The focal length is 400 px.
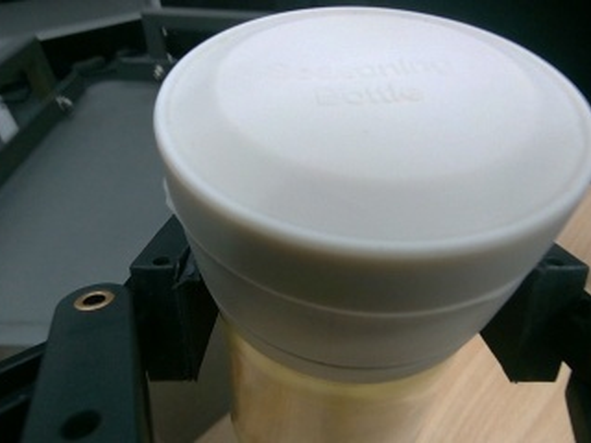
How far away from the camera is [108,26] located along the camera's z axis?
6.940ft

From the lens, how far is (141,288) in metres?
0.078

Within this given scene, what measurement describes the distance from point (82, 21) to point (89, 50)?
28.3 cm

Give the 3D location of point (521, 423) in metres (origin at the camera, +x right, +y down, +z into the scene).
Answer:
(0.141, 0.126, 0.244)

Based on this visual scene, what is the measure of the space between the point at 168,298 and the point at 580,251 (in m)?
0.373

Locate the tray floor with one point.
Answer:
[32, 211]

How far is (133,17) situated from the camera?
83.39 inches

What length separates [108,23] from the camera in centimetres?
208.0

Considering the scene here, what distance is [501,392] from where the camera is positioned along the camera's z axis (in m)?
0.257

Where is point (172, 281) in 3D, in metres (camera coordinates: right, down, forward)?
(-0.023, 0.011, 0.077)

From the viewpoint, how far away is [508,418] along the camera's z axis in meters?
0.246

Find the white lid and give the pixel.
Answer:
[375,139]

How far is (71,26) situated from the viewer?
2.020m

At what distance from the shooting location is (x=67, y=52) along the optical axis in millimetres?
2245
